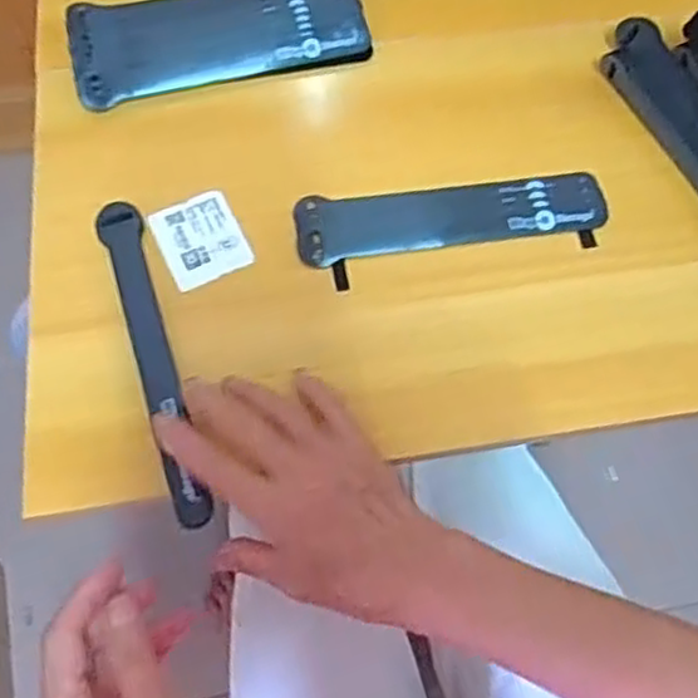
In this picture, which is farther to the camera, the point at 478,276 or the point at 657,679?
the point at 478,276

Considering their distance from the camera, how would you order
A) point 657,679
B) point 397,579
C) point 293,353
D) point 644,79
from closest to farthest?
point 657,679
point 397,579
point 293,353
point 644,79

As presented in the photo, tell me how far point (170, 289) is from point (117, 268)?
3.5 centimetres

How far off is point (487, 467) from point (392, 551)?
0.177 metres

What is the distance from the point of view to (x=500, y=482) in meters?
0.572

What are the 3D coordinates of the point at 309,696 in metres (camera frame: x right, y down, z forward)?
(-0.022, 0.203, 0.528)

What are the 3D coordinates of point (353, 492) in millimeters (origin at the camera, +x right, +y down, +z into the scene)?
(3, 69, 422)

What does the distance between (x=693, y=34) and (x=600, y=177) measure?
0.423ft

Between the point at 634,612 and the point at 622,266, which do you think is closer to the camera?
the point at 634,612

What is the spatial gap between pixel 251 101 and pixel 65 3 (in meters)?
0.159

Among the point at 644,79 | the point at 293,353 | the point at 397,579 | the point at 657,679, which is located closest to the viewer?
the point at 657,679

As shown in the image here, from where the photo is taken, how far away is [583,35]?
0.585 meters

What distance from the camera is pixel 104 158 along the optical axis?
539 mm

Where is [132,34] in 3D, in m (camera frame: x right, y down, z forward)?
(-0.149, -0.216, 0.561)

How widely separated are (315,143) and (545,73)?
17.6cm

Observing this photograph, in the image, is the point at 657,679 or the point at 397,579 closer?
the point at 657,679

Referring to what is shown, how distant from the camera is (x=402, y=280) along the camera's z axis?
20.37 inches

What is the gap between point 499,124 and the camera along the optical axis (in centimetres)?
55.5

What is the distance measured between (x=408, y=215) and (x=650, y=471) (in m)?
0.559

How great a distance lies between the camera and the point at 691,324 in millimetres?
528

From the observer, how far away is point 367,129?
1.799ft

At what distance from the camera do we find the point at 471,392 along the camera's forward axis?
1.673 feet

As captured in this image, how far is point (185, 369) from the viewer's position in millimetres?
488
